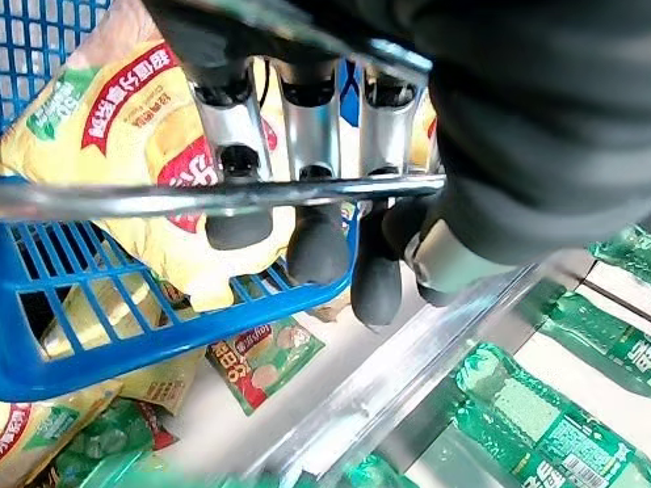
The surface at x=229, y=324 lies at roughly 27.0 cm from the camera.
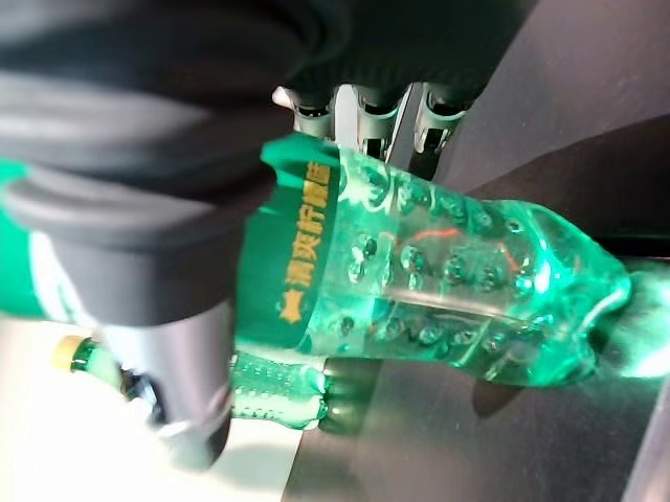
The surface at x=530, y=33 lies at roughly 18.4 cm from the camera.
